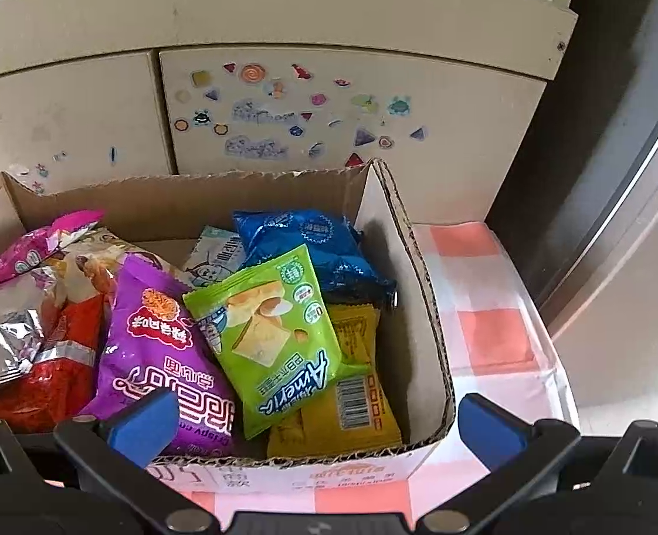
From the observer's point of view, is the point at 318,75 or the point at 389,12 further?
the point at 318,75

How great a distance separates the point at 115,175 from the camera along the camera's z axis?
0.304m

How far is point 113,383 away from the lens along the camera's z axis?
0.170m

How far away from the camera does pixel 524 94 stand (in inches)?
10.76

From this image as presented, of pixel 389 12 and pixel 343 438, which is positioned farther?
pixel 389 12

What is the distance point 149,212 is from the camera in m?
0.301

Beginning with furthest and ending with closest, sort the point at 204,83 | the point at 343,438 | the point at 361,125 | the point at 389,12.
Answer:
1. the point at 361,125
2. the point at 204,83
3. the point at 389,12
4. the point at 343,438

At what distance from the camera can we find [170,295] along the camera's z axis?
22.5 centimetres

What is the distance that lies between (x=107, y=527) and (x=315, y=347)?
0.159m

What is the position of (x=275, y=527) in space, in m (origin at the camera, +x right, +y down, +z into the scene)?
(-0.007, 0.037, 0.053)

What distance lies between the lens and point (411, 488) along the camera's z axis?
0.737ft

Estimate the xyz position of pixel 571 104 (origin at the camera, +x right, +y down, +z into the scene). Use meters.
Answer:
(0.225, -0.154, 0.340)

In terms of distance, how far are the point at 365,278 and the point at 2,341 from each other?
0.205 meters

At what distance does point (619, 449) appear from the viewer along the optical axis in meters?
0.068

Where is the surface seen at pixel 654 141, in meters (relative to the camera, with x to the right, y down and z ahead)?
(0.244, -0.098, 0.250)

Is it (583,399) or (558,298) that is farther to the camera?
(583,399)

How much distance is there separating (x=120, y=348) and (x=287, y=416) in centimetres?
8.9

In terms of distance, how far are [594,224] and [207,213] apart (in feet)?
1.064

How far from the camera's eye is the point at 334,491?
22.0 centimetres

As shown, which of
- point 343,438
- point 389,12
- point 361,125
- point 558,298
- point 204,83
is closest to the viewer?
point 343,438

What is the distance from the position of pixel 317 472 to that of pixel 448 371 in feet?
0.244

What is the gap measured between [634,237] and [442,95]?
0.175 m

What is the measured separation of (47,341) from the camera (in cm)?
20.1
